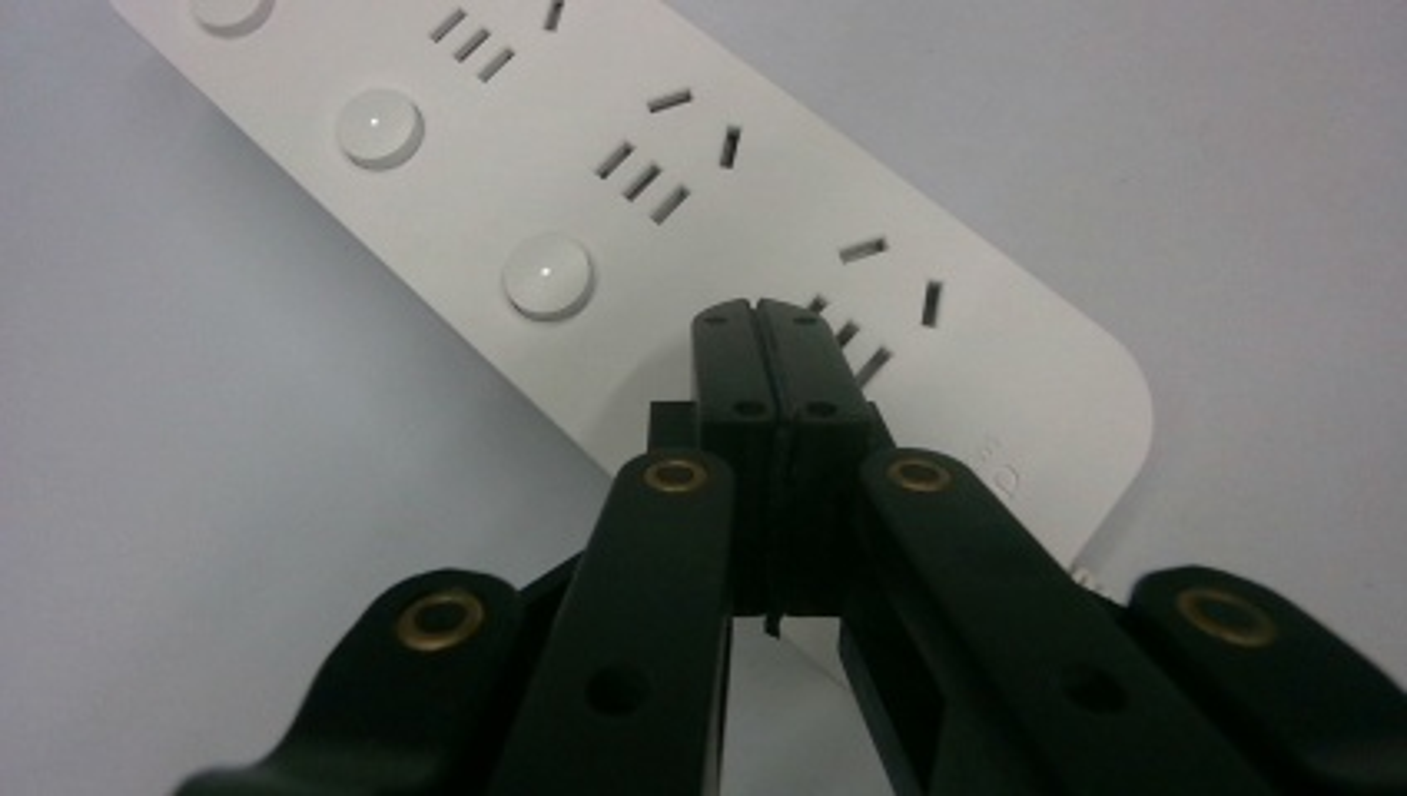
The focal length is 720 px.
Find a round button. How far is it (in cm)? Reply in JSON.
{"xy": [549, 276], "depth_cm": 11.5}
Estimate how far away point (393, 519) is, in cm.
14.1
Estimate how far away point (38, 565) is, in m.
0.14
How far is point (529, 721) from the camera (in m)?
0.05
